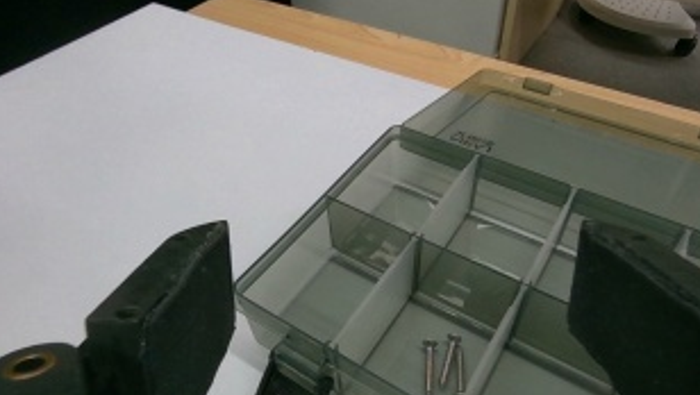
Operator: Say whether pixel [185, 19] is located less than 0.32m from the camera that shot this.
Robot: No
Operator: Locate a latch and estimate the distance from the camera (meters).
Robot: [289, 384], 0.187m
